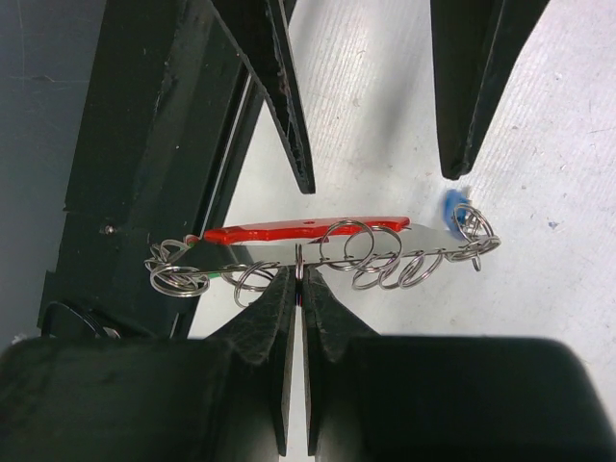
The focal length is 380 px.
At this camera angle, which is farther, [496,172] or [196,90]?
[196,90]

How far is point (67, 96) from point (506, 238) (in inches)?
14.89

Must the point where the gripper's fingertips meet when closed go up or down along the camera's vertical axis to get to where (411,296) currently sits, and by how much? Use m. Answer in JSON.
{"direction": "down", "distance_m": 0.031}

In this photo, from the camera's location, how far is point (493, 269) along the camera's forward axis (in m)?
0.263

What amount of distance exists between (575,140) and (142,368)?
0.940 ft

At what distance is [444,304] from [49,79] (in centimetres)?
38.6

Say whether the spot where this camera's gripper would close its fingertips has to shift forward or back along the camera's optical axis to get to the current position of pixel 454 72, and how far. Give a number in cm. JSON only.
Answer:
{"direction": "back", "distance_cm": 4.2}

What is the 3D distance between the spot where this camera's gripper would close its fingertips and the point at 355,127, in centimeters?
16.0

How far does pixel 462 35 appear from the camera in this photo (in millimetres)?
100

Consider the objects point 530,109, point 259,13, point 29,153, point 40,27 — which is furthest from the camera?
point 29,153

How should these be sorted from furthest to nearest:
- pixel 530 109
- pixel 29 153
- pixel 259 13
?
pixel 29 153 → pixel 530 109 → pixel 259 13

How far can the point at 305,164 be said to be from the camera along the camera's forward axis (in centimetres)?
11.4

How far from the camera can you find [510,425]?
29mm

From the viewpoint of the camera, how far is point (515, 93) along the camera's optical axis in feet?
0.800

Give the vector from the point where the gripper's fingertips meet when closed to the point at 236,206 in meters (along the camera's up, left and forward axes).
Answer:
(0.038, 0.054, 0.159)

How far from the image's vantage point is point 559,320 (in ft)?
0.841

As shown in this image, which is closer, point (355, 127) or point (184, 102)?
point (355, 127)

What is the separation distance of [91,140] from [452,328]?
338 millimetres

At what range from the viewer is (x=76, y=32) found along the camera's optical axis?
322mm

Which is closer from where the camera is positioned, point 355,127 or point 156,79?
point 355,127

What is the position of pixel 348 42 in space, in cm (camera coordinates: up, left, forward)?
(13.3, -3.0, 26.7)

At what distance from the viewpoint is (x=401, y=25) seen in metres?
0.256

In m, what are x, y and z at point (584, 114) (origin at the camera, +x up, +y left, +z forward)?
(0.073, -0.175, 0.236)

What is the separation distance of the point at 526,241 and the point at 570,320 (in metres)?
0.062

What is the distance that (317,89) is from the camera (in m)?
0.277

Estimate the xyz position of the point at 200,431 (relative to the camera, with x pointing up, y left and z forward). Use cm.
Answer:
(-1.7, 0.9, 3.2)

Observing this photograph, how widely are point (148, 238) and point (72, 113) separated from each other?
0.131m
